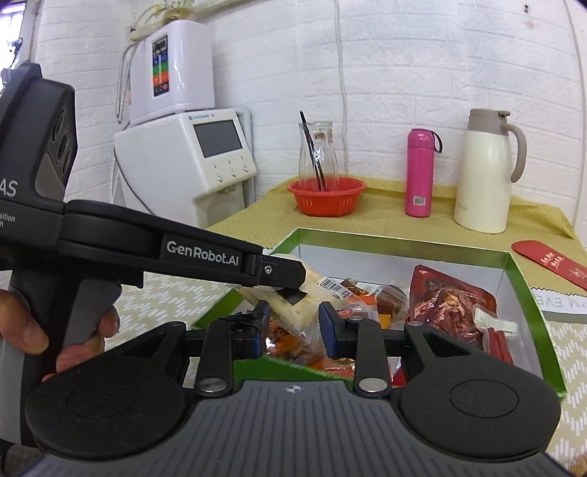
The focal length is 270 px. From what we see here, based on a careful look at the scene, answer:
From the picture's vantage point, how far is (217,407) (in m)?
0.05

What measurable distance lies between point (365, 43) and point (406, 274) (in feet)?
1.88

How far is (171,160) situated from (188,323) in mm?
508

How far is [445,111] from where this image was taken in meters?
0.52

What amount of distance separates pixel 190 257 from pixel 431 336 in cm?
8.7

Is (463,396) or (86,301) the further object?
(86,301)

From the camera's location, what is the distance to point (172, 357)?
0.218ft

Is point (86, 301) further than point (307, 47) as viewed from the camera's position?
No

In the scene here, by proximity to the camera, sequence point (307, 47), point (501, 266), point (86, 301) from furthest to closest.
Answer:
point (307, 47), point (501, 266), point (86, 301)

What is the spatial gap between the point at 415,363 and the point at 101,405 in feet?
0.27

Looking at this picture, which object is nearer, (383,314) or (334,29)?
(383,314)

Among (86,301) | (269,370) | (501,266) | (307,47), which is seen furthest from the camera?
(307,47)

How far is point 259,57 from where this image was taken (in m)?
0.67

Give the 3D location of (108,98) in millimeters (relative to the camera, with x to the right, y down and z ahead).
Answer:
(-696, -521, 744)

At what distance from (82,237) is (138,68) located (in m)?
0.85

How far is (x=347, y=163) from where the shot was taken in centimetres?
68.7

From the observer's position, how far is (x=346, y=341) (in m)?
0.09

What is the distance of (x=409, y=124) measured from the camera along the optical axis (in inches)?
22.61

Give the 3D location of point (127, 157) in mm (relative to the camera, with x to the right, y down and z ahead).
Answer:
(-537, -261, 736)

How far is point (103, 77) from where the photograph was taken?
0.69 m

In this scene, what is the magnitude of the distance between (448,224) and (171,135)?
691mm

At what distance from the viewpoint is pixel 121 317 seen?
0.975 feet

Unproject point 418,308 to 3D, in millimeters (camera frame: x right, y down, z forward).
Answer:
(111, 63, 223)
